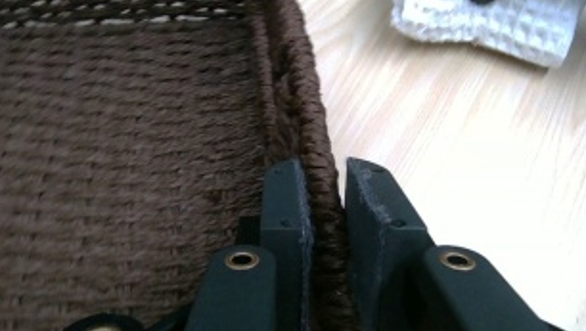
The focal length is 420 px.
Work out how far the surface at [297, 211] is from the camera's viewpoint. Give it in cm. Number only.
8.4
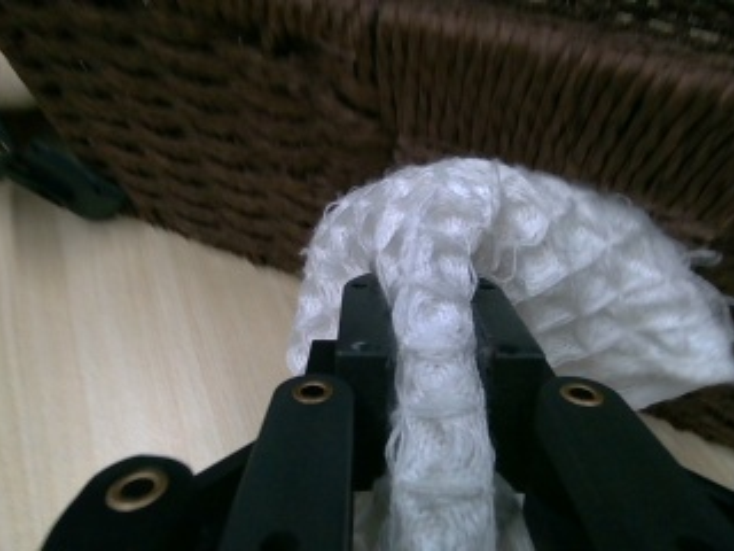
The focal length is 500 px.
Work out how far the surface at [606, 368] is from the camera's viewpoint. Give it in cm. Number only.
10.7
